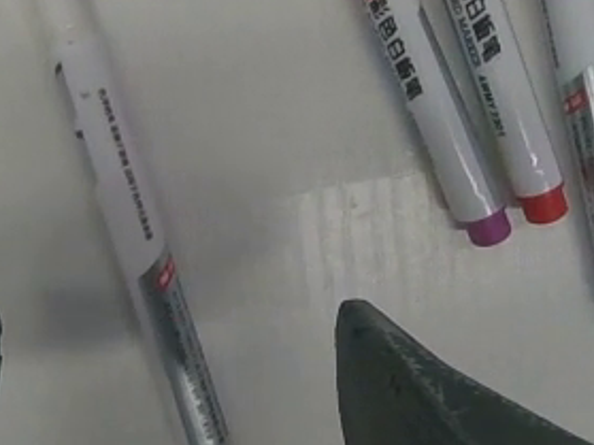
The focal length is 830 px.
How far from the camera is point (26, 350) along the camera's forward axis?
16.9 centimetres

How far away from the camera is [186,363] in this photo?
0.171m

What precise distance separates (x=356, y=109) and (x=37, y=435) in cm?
9.7

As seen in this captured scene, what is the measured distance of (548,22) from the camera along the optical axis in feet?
0.547

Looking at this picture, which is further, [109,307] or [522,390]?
[522,390]

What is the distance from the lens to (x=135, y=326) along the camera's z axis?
0.566 feet

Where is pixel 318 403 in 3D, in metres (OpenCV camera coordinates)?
(0.004, 0.040, 0.188)

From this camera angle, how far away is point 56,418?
0.175m

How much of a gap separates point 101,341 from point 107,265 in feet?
0.056

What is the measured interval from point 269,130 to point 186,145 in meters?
0.017

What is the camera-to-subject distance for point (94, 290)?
0.551 feet

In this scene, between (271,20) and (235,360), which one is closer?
(271,20)

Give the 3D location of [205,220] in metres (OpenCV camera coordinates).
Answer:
(-0.019, 0.000, 0.168)

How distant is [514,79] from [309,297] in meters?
0.061

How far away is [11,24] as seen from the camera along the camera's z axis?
0.484ft

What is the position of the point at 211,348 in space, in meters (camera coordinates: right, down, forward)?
(-0.019, 0.027, 0.178)

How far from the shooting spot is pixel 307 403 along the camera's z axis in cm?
18.7

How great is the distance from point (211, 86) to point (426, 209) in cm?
5.3

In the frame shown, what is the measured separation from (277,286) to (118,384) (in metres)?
0.040

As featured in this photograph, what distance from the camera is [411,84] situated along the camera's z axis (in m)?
0.161

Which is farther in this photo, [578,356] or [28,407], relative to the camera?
[578,356]
